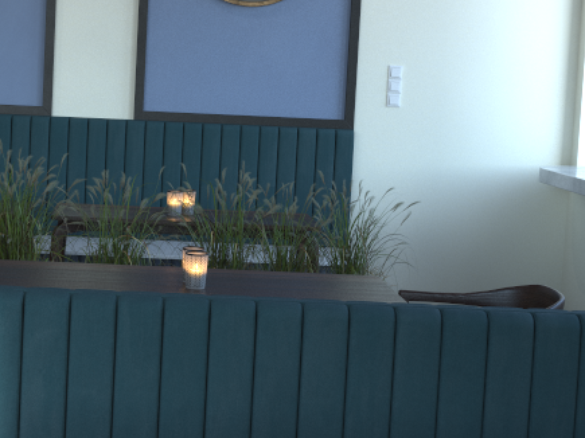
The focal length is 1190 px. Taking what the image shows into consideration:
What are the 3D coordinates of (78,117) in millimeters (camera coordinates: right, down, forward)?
(-1247, -592, 6875)

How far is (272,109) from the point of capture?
7.05 m

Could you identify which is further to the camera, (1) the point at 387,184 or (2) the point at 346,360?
(1) the point at 387,184

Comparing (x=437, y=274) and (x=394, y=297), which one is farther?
(x=437, y=274)

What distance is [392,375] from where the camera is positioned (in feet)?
9.51

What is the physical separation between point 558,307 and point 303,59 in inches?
131

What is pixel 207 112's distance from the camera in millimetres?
7001

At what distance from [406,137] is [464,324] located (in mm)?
4345

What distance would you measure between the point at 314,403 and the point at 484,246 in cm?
459

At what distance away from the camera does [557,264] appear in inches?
291

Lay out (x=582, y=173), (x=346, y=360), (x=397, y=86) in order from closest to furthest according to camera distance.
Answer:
(x=346, y=360) → (x=582, y=173) → (x=397, y=86)

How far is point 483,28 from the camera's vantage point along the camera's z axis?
7.15m

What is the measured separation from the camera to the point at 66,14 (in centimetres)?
682

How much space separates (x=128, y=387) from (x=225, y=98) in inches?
171

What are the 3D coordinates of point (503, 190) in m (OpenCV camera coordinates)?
(1.24, -0.18, 7.30)

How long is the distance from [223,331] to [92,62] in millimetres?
4332

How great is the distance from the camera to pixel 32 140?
681 cm

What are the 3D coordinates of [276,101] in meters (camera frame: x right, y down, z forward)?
(-0.10, -0.69, 7.04)

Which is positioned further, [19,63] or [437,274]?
[437,274]

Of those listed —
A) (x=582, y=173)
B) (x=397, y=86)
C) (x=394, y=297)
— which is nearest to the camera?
(x=394, y=297)

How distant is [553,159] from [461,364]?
4.60m

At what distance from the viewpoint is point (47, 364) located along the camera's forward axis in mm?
2782

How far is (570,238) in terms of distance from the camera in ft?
23.9
